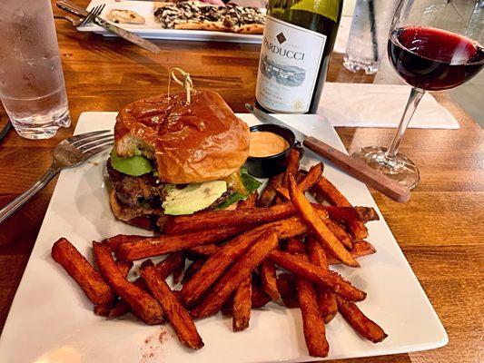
Question: What's the depth to the white paper napkin? Give it in millimeters.
Answer: The z-distance from the camera to the white paper napkin is 590 mm.

Question: Give me the range from the camera to the pile of sweet potato fries. Give it in millimeters.
Answer: The pile of sweet potato fries sits 353 mm from the camera.

Question: Judging from the image, how far is the toasted brioche bun near (184,136) from the spot at (347,110)? Give it in millimeters.
Answer: The straight-line distance between the toasted brioche bun near (184,136) and the spot at (347,110) is 247 mm.

Question: depth from camera for the steak knife near (341,160)
Give it in millimeters.
Answer: The camera depth at the steak knife near (341,160) is 455 mm.

